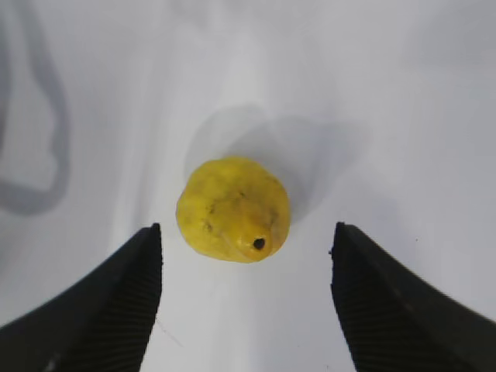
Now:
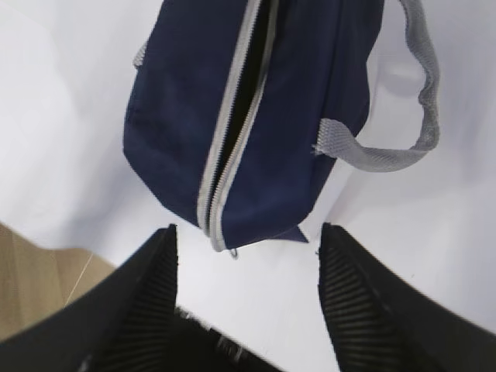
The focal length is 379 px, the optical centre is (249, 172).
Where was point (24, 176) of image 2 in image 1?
out of view
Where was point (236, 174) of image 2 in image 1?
out of view
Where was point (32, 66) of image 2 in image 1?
out of view
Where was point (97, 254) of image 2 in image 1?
out of view
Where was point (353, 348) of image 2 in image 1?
on the gripper
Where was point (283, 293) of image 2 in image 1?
out of view
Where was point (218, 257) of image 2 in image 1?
out of view
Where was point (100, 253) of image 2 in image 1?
out of view
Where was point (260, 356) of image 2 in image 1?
out of view
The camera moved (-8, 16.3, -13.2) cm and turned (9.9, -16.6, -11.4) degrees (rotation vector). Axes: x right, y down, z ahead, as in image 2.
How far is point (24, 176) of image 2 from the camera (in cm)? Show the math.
Same point in image 1: out of view, so can't triangulate
Estimated depth ≈ 46.6 cm
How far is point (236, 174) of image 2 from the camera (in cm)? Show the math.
Same point in image 1: out of view, so can't triangulate
Estimated depth ≈ 22.1 cm
